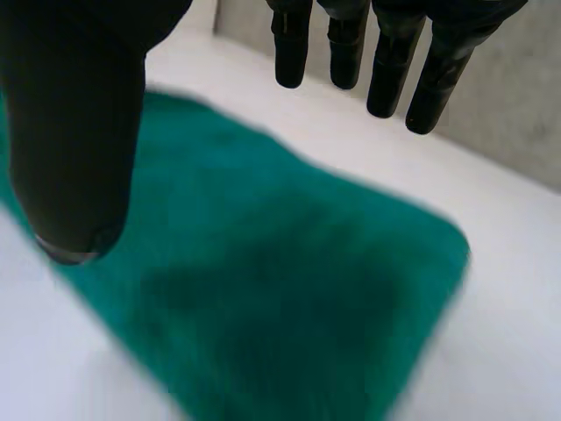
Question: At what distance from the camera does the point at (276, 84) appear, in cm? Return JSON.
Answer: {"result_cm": 60.9}

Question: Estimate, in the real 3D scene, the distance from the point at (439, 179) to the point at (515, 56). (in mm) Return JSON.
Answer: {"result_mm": 281}

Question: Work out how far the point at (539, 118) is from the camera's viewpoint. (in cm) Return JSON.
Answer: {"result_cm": 53.1}

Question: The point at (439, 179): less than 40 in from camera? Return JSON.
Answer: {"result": true}

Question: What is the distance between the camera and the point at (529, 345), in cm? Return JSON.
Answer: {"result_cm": 21.7}

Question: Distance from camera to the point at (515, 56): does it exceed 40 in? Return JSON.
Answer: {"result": false}

